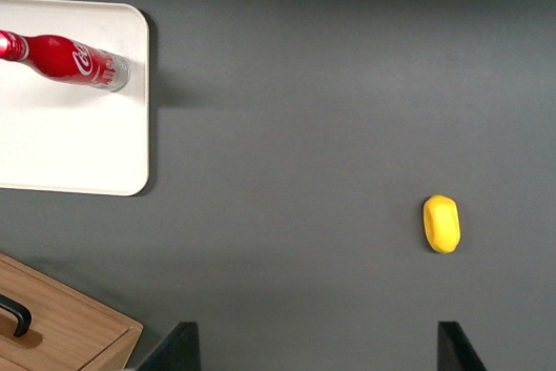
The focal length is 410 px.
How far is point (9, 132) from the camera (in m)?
0.584
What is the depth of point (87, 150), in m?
0.585
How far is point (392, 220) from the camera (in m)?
0.594
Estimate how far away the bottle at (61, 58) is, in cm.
47.7
